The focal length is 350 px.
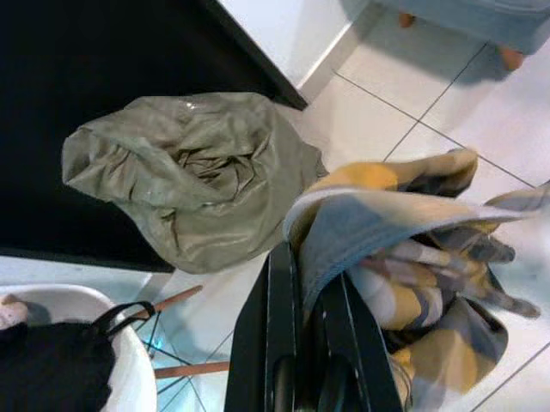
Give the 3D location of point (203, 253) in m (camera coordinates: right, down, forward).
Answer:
(-0.220, 0.138, 1.016)

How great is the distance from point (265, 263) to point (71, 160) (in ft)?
3.105

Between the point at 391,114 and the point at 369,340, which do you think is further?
the point at 391,114

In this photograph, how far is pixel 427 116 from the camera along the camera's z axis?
1.001 meters

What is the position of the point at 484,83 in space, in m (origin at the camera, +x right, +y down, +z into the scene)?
(0.562, -0.336, 0.943)

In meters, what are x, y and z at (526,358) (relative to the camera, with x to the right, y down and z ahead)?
(0.530, 0.325, 0.742)

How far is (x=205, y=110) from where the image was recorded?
84.8 centimetres

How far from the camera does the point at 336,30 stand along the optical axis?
1086 millimetres

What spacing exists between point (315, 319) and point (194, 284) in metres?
1.316

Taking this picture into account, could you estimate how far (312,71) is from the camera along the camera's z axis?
1.135m

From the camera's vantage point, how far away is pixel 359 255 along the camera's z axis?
0.075 meters

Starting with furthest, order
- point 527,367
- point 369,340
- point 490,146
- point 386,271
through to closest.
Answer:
point 490,146
point 527,367
point 386,271
point 369,340

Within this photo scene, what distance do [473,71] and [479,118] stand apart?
0.473 ft

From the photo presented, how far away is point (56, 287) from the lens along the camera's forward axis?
862mm

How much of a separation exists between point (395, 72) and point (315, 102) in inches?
10.86

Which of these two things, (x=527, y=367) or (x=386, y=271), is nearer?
(x=386, y=271)

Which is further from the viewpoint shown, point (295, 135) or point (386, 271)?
point (295, 135)

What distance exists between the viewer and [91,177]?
2.785 feet

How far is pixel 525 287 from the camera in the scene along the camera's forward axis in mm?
795

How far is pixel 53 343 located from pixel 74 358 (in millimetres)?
59

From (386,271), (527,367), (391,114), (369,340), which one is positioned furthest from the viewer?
(391,114)

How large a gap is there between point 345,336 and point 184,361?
1365 millimetres

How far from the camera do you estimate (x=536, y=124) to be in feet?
2.833
